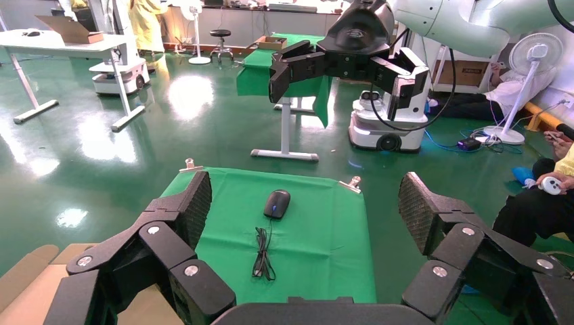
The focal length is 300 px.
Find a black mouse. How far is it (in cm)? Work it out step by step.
Location: (277, 202)
Edges: (271, 218), (283, 189)
Apparent size = √((283 - 271)² + (218 - 189)²) = 31 px
True size ≈ 8.9 cm
Depth = focal length × true size / apparent size = 300 × 8.9 / 31 = 86.1 cm
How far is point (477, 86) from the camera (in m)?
3.62
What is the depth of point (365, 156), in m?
2.44
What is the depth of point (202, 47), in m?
4.91
